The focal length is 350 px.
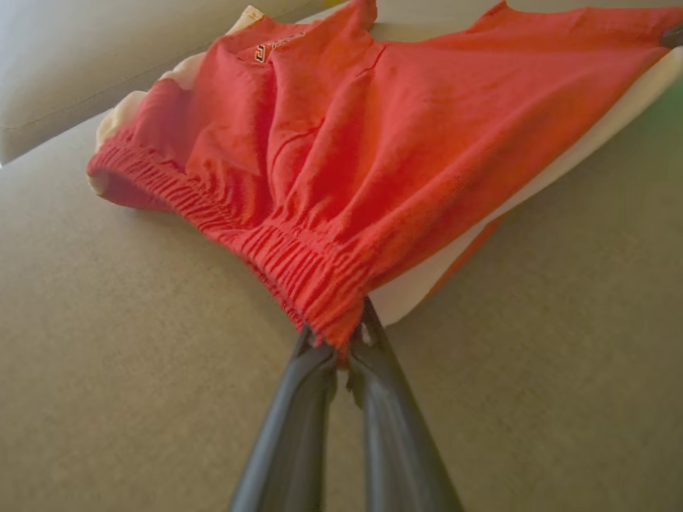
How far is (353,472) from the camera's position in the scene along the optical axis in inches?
4.68

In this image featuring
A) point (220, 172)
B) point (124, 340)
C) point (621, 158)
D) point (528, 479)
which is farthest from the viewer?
point (621, 158)

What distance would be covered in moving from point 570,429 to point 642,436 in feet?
0.101

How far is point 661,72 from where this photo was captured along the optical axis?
0.200 metres

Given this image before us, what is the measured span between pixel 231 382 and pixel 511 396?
0.113 meters

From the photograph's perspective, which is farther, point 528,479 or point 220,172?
point 220,172

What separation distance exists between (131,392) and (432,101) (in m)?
0.206

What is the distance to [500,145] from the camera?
16.3 centimetres

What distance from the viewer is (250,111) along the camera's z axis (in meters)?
0.212

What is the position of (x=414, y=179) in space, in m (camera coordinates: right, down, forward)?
(0.034, -0.036, 0.164)

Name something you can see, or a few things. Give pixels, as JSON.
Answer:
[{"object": "gathered waistband", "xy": [312, 270]}]

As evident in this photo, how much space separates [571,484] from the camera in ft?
0.395

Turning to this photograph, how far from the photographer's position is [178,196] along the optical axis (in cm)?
17.2

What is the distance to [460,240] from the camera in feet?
0.504

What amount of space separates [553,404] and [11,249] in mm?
304

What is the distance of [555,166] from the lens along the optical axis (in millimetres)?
177

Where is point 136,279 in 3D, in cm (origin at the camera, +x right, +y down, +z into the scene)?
(-10.6, 1.2, 17.9)

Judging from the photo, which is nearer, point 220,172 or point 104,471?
point 104,471
